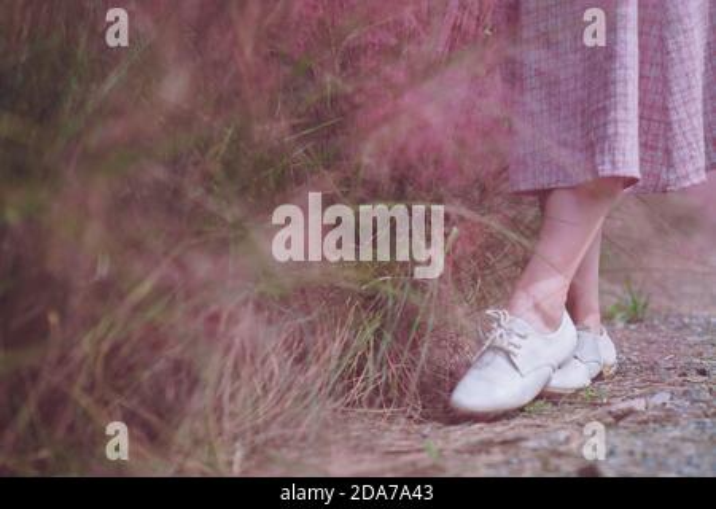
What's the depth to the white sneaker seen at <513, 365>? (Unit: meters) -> 2.231 meters
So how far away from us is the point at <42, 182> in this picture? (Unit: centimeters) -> 192.1 centimeters
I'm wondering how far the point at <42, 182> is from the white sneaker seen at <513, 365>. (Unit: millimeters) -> 738 millimeters
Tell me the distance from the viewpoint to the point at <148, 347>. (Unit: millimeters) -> 2005 millimeters
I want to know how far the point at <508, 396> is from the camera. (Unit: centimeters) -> 220.7 centimeters
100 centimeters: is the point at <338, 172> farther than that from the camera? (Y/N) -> Y
